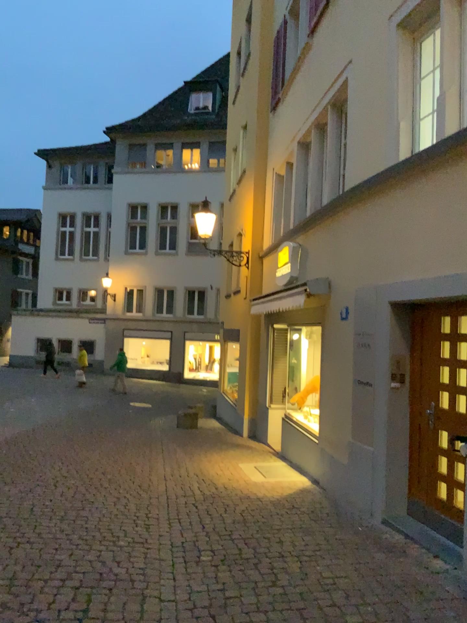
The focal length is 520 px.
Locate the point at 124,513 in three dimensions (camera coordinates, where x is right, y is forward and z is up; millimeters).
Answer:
(-966, 4602, -1858)

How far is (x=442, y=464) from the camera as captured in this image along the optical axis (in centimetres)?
443

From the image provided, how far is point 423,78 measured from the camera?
15.3ft

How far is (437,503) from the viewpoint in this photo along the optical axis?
4.45 m

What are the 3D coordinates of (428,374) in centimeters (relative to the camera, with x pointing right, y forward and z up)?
(176, 464, -63)

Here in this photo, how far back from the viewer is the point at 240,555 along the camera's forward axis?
3.82 metres

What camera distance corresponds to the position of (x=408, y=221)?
4574 mm

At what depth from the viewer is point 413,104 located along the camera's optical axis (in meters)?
4.76

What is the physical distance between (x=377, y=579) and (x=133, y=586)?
5.24 ft

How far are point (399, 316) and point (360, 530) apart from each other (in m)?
1.97

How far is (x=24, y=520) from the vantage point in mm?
4152

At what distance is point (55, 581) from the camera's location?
319 centimetres

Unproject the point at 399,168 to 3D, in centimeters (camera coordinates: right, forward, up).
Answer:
(151, 468, 124)

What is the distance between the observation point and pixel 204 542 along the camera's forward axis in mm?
4039
